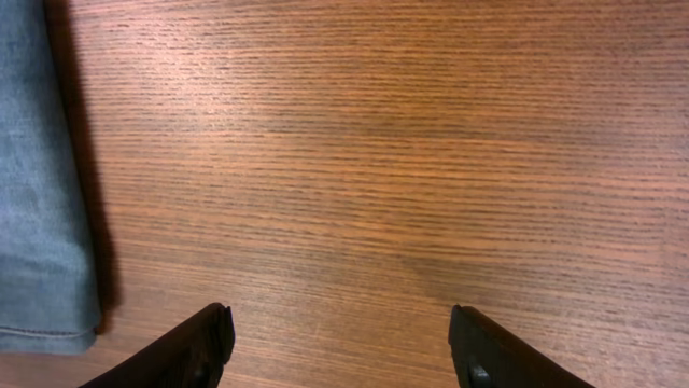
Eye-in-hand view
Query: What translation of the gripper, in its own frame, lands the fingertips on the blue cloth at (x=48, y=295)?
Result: left 16.9cm, down 6.5cm and forward 8.4cm
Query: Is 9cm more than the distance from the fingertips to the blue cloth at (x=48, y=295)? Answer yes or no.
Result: no
